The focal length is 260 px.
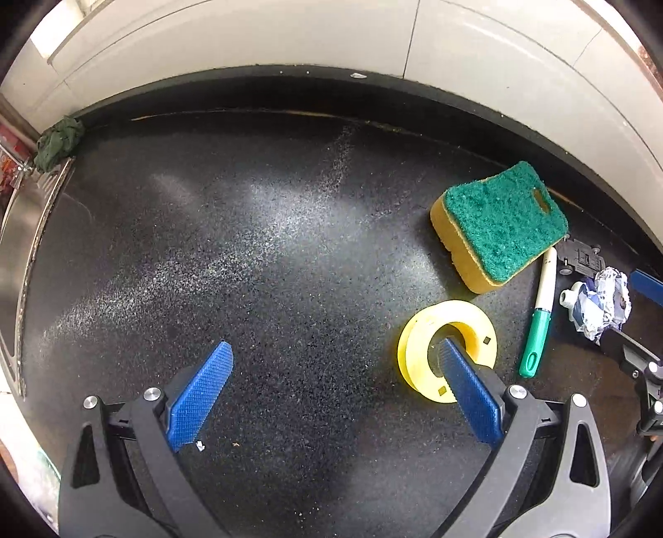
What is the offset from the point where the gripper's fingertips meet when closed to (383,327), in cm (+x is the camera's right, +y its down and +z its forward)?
(3.0, -0.1, 1.2)

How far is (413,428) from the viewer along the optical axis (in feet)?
0.417

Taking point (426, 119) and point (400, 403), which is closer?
point (400, 403)

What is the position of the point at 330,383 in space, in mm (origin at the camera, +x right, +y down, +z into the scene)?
(-1, 65, 135)

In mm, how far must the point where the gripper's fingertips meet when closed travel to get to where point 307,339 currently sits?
19

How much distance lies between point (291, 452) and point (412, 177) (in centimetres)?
19.9

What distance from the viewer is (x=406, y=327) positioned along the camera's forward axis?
0.138m

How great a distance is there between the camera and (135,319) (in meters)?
0.144

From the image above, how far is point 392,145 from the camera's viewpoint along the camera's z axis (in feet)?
0.572

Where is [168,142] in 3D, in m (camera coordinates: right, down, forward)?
(-0.157, -0.121, 0.184)

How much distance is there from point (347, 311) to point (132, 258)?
0.556ft

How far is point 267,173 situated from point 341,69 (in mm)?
98

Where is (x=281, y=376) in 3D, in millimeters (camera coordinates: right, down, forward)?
(-29, 62, 136)

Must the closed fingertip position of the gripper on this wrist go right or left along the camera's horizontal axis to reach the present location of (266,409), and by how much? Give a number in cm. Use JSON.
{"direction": "left", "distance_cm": 3.9}

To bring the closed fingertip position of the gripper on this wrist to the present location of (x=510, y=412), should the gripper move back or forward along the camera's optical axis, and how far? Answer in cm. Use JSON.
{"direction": "back", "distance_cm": 7.4}

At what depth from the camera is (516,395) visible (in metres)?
0.060

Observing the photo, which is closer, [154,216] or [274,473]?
[274,473]

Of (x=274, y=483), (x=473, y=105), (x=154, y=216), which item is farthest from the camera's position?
(x=154, y=216)

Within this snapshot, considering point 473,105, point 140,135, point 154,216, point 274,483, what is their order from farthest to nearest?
point 140,135
point 154,216
point 473,105
point 274,483

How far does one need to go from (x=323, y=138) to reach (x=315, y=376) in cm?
16.6

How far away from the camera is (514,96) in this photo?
0.116 metres

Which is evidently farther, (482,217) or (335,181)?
(335,181)

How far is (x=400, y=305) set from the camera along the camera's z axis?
146mm

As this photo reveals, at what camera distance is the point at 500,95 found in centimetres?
12.3

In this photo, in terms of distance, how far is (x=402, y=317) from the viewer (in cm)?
14.4

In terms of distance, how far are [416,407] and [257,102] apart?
0.258 metres

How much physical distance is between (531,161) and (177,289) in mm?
289
